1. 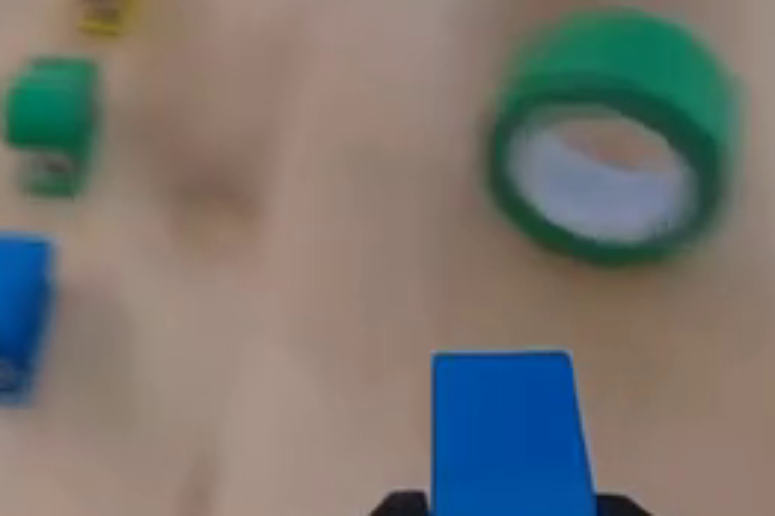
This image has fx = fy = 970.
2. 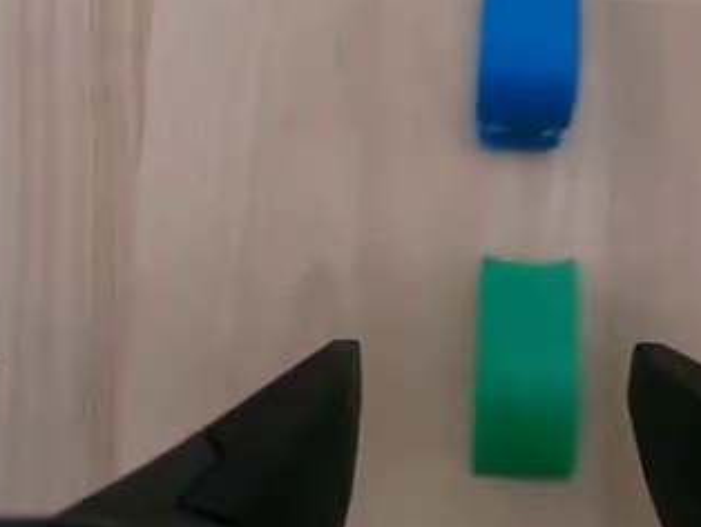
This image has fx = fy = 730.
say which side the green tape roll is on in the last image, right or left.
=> Right.
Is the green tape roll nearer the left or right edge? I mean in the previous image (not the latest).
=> Right.
